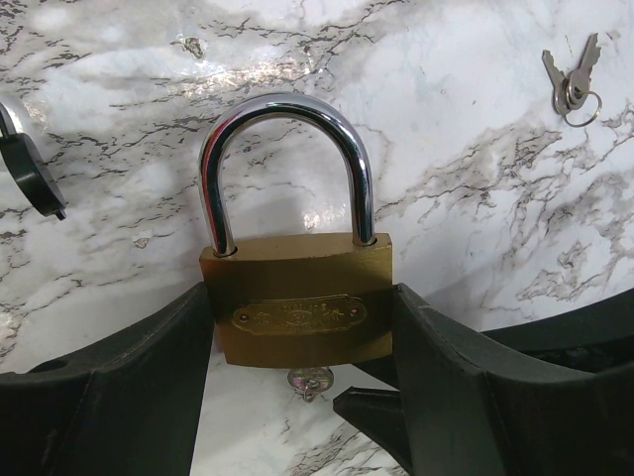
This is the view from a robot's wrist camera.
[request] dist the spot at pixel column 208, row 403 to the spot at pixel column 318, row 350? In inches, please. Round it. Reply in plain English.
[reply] The direct distance between the spot at pixel column 208, row 403 and the spot at pixel column 318, row 350 works out to 2 inches.
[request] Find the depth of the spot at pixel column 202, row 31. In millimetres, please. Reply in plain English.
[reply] The spot at pixel column 202, row 31 sits 131 millimetres from the camera.
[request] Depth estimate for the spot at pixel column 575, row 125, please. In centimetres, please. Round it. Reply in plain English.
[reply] In camera coordinates, the spot at pixel column 575, row 125 has a depth of 22 centimetres.
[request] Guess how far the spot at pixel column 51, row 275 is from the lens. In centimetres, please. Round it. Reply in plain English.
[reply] Looking through the camera, the spot at pixel column 51, row 275 is about 13 centimetres away.
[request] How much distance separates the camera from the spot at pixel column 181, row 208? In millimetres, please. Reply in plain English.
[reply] The range from the camera to the spot at pixel column 181, row 208 is 142 millimetres.
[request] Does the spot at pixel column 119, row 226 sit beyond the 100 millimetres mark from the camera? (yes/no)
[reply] Yes.
